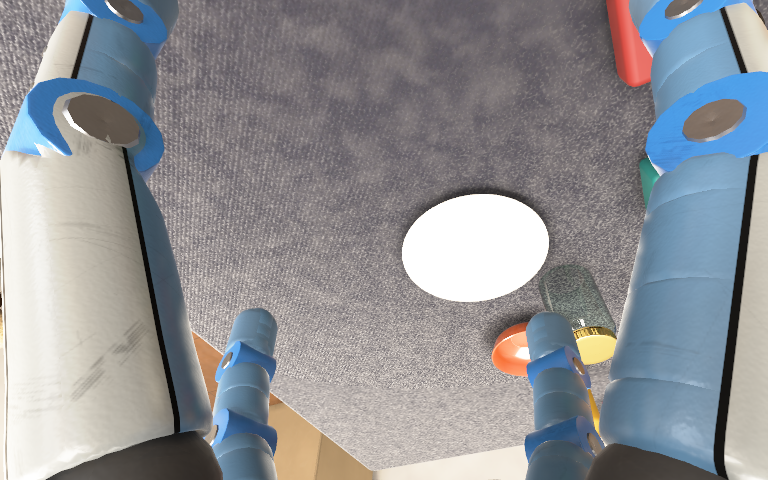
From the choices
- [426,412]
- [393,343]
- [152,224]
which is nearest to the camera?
[152,224]

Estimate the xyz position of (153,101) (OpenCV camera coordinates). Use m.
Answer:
(-0.043, -0.026, 0.079)

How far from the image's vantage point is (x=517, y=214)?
70.2cm

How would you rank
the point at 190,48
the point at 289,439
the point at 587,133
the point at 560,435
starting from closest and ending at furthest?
1. the point at 560,435
2. the point at 190,48
3. the point at 587,133
4. the point at 289,439

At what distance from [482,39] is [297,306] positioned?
2.038ft

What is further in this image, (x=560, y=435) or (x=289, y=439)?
(x=289, y=439)

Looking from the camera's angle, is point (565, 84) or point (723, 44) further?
point (565, 84)

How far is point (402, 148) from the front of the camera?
647mm

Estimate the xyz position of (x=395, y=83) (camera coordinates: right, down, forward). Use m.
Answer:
(0.016, -0.217, 0.583)

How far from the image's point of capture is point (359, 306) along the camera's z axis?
89.3 cm

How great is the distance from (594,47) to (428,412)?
3.216ft

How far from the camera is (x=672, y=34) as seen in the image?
0.074m

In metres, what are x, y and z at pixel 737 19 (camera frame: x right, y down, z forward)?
(0.056, -0.035, 0.067)

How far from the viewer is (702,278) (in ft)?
0.155

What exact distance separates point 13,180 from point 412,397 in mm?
1165

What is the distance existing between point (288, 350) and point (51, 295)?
1013 millimetres

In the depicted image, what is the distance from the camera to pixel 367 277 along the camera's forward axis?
0.835 m

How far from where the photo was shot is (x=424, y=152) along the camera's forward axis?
2.134 feet

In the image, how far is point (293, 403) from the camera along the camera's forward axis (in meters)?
1.172

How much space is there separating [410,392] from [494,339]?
0.300 m

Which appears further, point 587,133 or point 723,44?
point 587,133

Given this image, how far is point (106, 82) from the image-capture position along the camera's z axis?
0.217 ft

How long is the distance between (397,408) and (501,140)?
2.725ft
